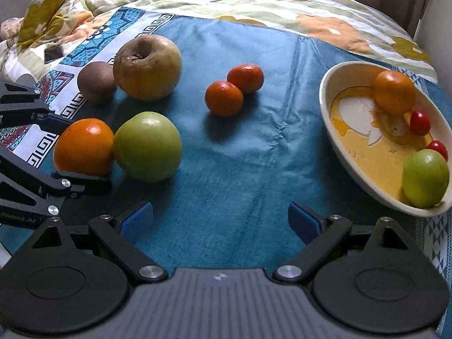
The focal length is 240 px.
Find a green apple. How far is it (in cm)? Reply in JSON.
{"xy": [148, 146], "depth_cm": 16.5}
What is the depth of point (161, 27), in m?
0.350
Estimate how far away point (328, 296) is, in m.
0.044
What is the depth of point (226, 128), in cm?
22.7
